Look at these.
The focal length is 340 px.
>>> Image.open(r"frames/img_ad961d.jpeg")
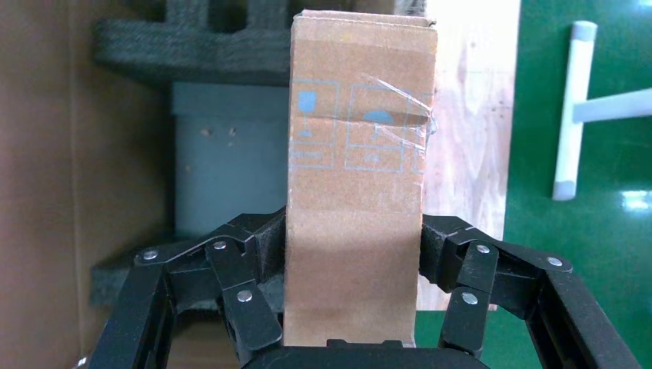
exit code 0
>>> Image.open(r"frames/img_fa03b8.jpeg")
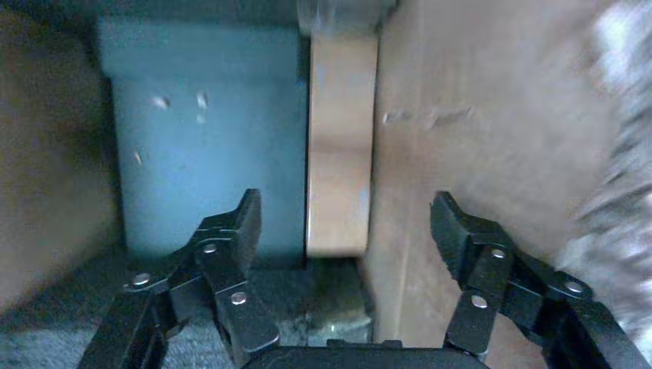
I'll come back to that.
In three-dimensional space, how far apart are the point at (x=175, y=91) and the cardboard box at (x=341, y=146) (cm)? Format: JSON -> {"value_cm": 14.4}
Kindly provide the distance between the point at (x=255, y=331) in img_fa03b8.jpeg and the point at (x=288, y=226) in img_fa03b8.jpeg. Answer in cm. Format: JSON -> {"value_cm": 23.6}
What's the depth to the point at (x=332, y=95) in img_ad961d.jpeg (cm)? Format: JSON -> {"value_cm": 11.8}
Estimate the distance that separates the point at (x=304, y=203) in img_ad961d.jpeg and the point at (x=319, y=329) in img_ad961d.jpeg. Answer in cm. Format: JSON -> {"value_cm": 5.0}
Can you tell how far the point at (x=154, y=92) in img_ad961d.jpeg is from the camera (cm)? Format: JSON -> {"value_cm": 40.6}
